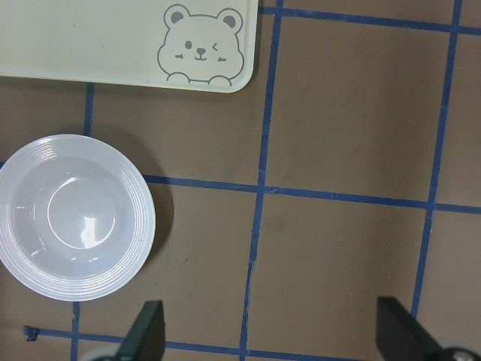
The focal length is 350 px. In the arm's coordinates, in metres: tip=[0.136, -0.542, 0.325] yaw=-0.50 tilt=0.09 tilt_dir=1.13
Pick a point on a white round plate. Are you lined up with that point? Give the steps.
White round plate: pixel (74, 216)
Going straight down, the gripper lands at: (253, 215)
Error right in the picture ≈ -0.249 m
Error up in the picture ≈ 0.007 m
Picture right, in the arm's axes = (cos(yaw), sin(yaw)) = (cos(-0.50), sin(-0.50)) = (0.878, -0.479)
Picture up, in the arm's axes = (-sin(yaw), cos(yaw)) = (0.479, 0.878)
Move = error right × picture right + error up × picture up = -0.249 × (0.878, -0.479) + 0.007 × (0.479, 0.878) = (-0.215, 0.125) m
Goal = tip + move = (0.136, -0.542) + (-0.215, 0.125) = (-0.079, -0.417) m
Length of the move = √((-0.215)² + 0.125²) = 0.249 m
Lined up (within 0.02 m)? 0.249 ≥ 0.02, so no
